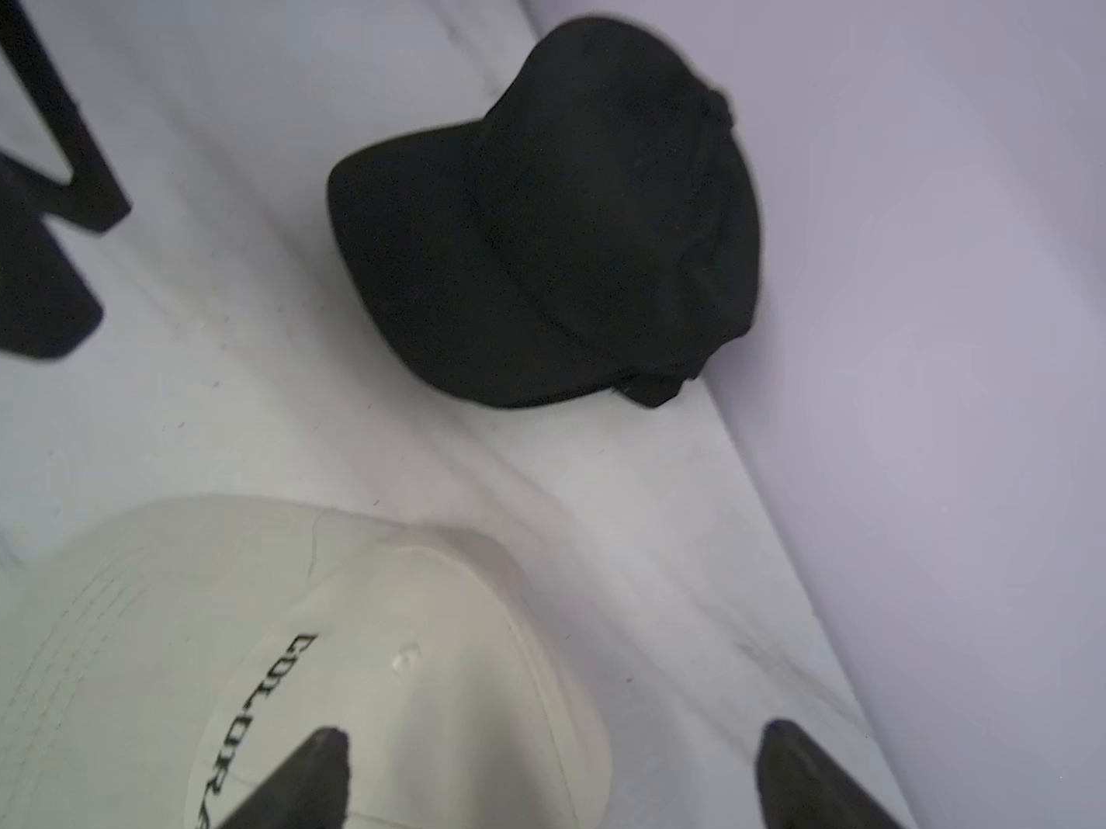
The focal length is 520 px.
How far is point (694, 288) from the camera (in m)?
0.263
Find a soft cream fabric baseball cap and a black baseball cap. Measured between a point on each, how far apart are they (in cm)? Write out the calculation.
Soft cream fabric baseball cap: pixel (226, 626), depth ≈ 21.7 cm
Black baseball cap: pixel (552, 234), depth ≈ 27.0 cm
Gap in the image plane ≈ 21.9 cm
Depth gap = 27.0 - 21.7 = 5.3 cm
Total distance = √(gap in the image plane² + depth gap²) = √(21.9² + 5.3²) = 22.5 cm
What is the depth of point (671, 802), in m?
0.264
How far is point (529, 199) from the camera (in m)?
0.273
